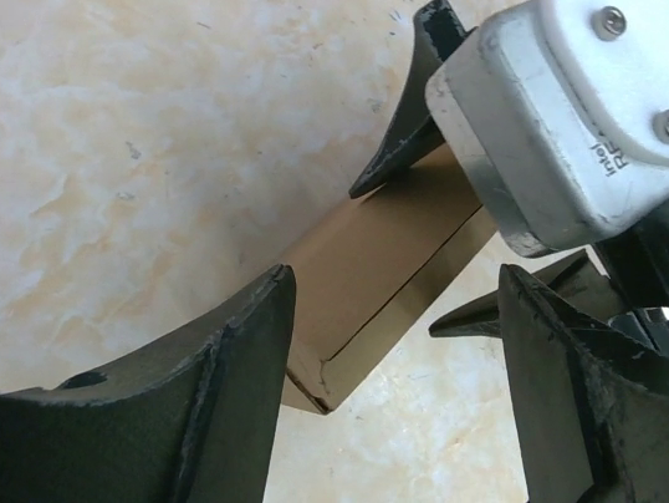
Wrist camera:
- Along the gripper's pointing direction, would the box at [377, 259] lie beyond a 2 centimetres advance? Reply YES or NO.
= YES
